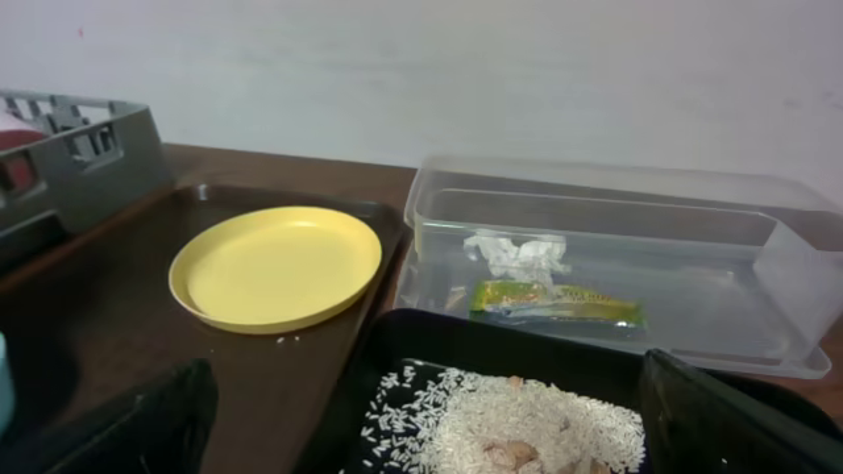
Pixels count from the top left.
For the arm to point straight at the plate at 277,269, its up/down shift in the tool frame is 0.124 metres down.
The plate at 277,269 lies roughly 0.331 metres from the fingertips.
